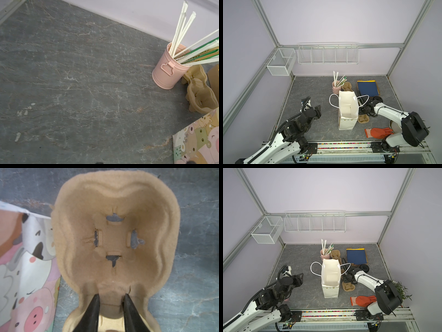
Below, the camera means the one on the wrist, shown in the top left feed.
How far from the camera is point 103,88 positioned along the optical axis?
402 mm

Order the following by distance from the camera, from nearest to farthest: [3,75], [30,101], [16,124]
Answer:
[16,124], [30,101], [3,75]

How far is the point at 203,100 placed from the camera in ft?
1.328

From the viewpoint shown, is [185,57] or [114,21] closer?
[185,57]

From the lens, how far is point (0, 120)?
0.327 m

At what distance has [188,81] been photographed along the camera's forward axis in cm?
41.3

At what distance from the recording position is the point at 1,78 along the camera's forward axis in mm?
380

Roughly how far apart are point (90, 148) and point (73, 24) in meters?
0.401

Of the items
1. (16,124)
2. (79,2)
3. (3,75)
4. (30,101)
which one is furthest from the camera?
(79,2)

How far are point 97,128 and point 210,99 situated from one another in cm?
36.7

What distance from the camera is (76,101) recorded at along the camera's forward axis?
0.370 m

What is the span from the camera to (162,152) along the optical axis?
31.7cm

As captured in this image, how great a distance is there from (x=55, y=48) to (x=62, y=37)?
53 mm

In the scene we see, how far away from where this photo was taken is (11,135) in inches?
12.27

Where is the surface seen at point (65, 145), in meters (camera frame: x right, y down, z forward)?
(-0.089, 0.130, 0.309)

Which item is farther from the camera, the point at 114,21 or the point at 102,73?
the point at 114,21

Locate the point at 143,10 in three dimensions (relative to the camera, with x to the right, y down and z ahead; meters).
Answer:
(0.145, -0.279, 0.567)

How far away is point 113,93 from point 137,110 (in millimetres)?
80

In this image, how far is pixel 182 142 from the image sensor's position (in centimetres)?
28.5

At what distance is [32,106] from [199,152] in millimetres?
375

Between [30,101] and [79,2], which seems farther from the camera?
[79,2]

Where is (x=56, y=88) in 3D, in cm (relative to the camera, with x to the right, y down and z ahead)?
(-12.7, 1.9, 38.2)

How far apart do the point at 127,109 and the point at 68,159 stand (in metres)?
0.174
